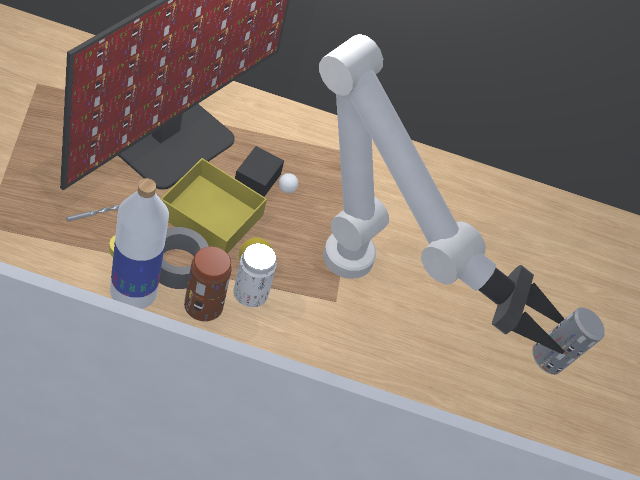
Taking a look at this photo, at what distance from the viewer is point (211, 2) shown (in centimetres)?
257.5

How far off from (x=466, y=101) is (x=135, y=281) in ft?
3.024

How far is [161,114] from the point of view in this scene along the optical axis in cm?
271.2

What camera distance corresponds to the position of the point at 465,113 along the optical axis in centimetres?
306.9

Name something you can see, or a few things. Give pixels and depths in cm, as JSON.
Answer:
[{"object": "box", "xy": [260, 170], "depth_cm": 276.9}, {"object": "bin", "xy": [214, 205], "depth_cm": 275.1}]

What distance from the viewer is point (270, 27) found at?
2826mm

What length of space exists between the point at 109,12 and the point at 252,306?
2.903 ft

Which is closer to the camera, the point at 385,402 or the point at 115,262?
the point at 385,402

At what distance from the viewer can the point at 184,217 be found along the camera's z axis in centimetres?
266.9

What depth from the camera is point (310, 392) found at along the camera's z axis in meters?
2.023

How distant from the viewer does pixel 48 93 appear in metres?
2.852

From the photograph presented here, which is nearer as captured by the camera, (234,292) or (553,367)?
(553,367)

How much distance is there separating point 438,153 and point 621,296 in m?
0.483

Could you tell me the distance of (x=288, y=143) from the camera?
2887mm

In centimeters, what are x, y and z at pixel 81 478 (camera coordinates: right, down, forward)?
(-41.2, 41.2, 242.1)

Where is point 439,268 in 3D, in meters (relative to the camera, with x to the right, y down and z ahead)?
(0.202, 0.048, 2.371)

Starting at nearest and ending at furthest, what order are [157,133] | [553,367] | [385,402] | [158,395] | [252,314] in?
[385,402] → [158,395] → [553,367] → [252,314] → [157,133]

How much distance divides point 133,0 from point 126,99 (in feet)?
1.910
